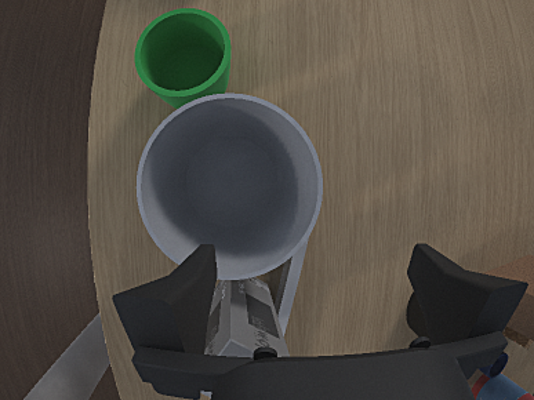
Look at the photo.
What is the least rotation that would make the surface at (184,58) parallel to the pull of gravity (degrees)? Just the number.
89
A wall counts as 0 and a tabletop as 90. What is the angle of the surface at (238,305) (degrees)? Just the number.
0
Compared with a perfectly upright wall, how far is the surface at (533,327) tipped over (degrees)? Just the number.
0
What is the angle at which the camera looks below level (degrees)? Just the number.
82
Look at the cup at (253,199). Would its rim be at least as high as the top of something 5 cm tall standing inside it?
Yes.
